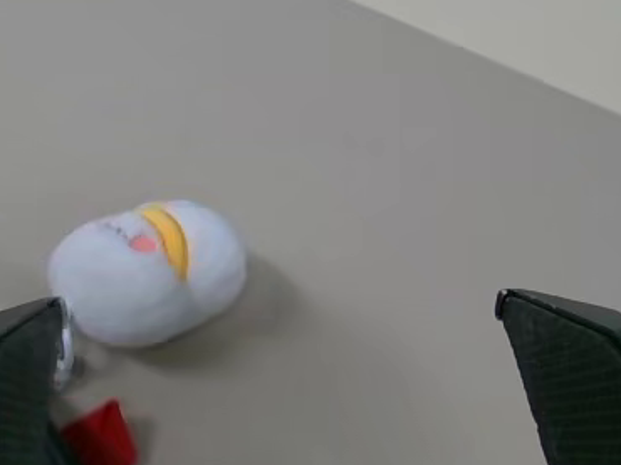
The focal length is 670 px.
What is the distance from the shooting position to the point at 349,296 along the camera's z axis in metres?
0.27

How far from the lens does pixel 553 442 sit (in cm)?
9.3

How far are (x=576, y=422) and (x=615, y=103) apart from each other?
1.259 feet

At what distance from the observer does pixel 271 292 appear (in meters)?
0.26

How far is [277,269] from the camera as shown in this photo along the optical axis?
266 millimetres

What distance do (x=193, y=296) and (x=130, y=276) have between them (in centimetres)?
2.4

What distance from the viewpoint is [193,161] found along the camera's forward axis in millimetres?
302

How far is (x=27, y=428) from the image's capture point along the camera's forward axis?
8.0 centimetres

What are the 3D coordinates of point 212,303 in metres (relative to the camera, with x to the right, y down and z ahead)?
(-0.034, 0.024, 0.224)

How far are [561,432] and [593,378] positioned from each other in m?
0.01

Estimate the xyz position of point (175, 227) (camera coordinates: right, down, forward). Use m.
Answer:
(-0.045, -0.002, 0.219)

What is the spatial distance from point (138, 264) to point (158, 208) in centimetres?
2.9

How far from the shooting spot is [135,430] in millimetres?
202

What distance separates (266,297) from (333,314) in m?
0.03

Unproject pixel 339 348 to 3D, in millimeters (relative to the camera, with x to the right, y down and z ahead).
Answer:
(10, 42, 244)

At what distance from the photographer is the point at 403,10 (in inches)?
18.20

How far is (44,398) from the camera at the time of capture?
0.09 m
